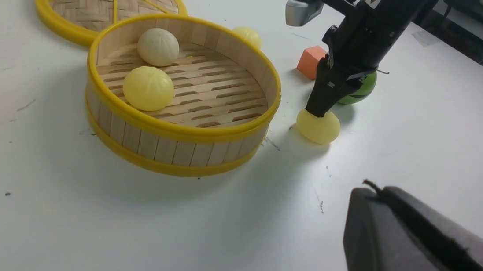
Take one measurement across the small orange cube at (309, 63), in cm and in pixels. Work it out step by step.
Real span ≈ 5.1 cm
Endpoints: (305, 75), (317, 46)
Span in pixels = √((317 − 305)² + (75 − 46)²) = 31 px
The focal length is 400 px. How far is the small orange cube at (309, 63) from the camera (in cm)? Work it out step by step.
Distance = focal length × real span ÷ span in pixels = 400 × 5.1 ÷ 31 = 65.8 cm
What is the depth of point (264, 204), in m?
0.430
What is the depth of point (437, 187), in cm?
52.6
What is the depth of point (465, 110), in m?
0.702
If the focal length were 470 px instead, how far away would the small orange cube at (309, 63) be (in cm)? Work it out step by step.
Distance = focal length × real span ÷ span in pixels = 470 × 5.1 ÷ 31 = 77.3 cm
